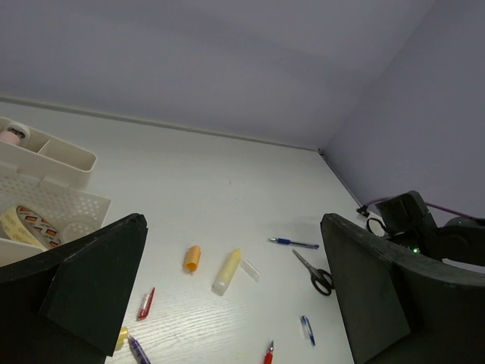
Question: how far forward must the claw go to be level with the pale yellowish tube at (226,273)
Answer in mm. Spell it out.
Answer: One hundred twenty-seven millimetres.

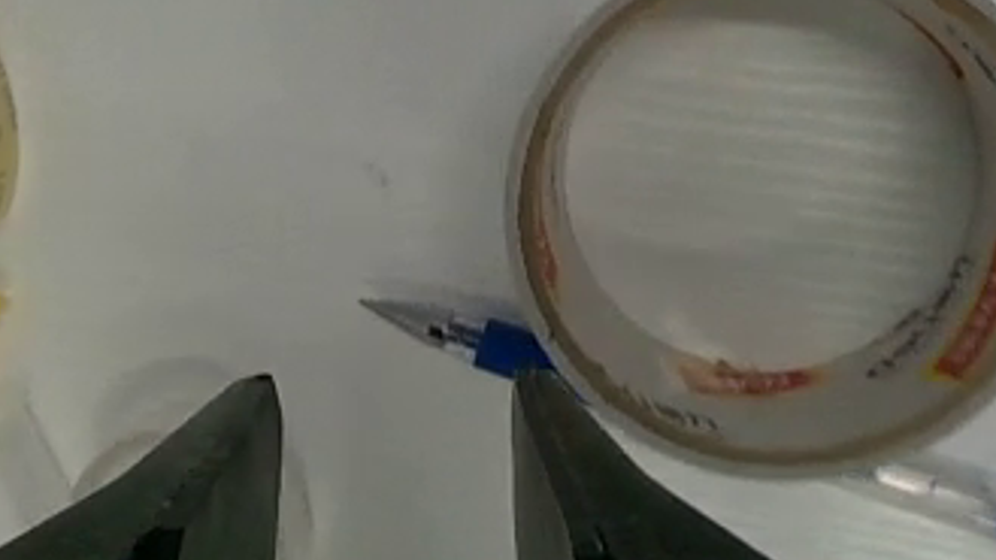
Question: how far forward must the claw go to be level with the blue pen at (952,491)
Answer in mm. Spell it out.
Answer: Thirty-two millimetres.

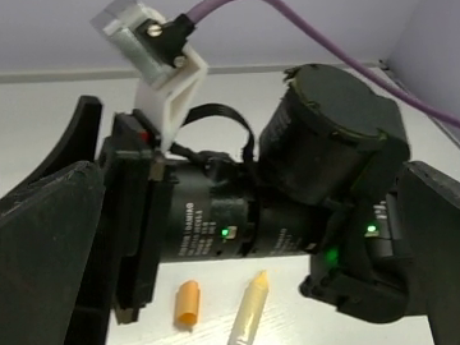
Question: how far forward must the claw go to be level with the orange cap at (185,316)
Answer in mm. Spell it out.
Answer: Seventy-eight millimetres.

